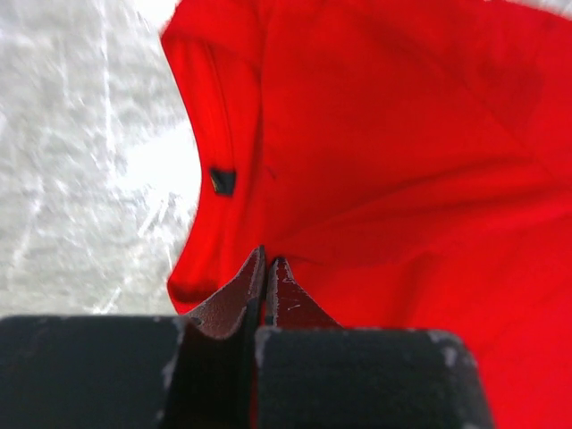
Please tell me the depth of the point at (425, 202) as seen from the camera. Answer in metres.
About 0.212 meters from the camera.
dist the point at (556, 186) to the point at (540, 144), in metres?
Best guess: 0.030 meters.
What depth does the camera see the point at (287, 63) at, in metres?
Maybe 0.184 meters.
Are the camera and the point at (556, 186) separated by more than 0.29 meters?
no
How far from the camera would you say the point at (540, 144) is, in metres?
Looks like 0.207 meters.
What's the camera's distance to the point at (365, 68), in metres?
The depth is 0.185 meters.
